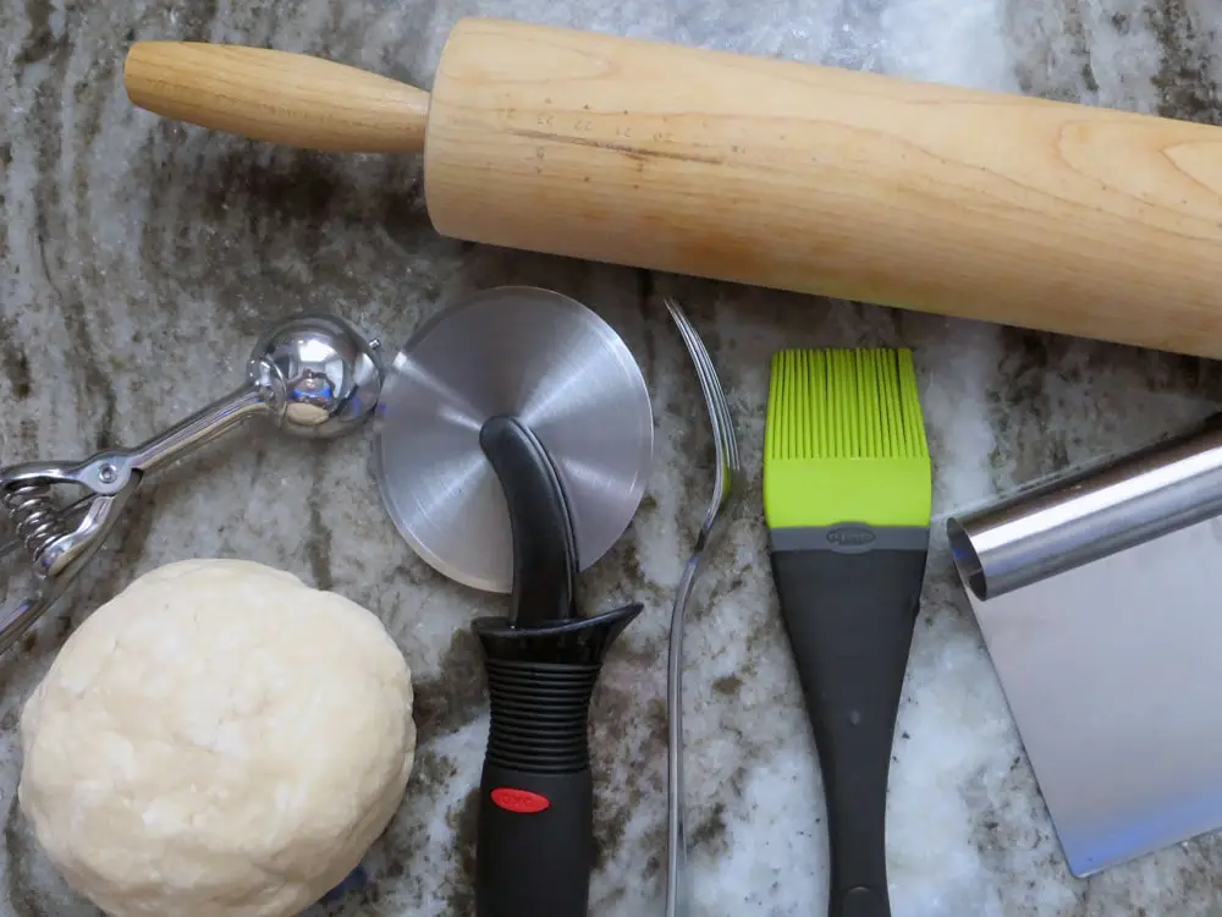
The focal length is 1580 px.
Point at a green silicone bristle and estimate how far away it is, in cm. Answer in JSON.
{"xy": [846, 440], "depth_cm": 51.9}
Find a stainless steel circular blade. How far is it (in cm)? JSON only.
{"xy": [530, 386], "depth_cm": 52.6}
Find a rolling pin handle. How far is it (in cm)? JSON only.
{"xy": [278, 95], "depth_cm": 47.7}
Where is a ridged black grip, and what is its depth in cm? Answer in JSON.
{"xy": [539, 715], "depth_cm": 49.5}
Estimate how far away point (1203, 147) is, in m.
0.47
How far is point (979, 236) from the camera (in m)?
0.47
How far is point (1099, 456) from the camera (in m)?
0.53
